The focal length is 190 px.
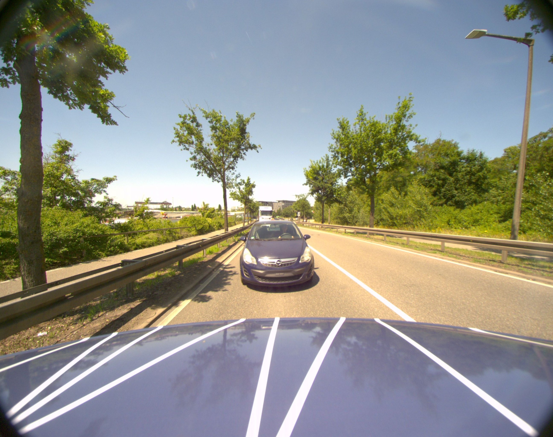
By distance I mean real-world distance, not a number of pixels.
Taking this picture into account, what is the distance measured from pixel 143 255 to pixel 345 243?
10730mm

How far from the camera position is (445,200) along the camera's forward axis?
2184 cm

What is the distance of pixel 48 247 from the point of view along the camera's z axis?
18.1 ft

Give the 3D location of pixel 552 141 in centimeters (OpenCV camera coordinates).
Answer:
(1949, -559, 1378)

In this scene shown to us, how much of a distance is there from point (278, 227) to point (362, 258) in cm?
401

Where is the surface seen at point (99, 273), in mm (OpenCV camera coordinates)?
(-5164, 1541, 5633)

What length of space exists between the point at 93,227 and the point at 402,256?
41.2ft

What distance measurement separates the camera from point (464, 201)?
23.8 metres

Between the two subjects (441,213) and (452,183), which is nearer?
(441,213)

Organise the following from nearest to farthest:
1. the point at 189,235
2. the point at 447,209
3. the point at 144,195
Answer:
the point at 189,235
the point at 144,195
the point at 447,209

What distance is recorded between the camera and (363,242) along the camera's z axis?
12.2m

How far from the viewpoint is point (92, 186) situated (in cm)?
843

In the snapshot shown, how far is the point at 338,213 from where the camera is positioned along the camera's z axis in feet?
110

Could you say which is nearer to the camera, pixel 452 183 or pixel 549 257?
pixel 549 257

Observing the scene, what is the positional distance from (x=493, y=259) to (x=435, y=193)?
2408 cm

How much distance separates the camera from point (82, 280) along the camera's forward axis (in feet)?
16.5

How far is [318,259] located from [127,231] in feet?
34.8

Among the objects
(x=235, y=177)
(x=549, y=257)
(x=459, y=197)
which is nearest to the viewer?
(x=549, y=257)

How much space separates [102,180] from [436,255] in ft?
50.5

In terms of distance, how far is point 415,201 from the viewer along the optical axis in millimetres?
19179

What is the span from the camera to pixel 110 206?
33.7 feet

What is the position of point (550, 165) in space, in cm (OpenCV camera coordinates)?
(2052, -411, 1459)

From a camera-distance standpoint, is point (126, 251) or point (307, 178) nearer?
point (126, 251)
